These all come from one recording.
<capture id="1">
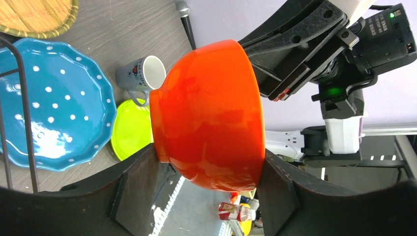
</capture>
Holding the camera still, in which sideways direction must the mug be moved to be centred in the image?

Right

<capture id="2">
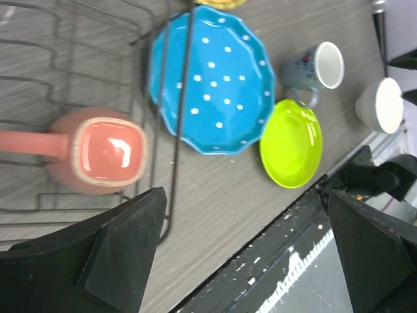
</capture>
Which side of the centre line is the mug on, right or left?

Right

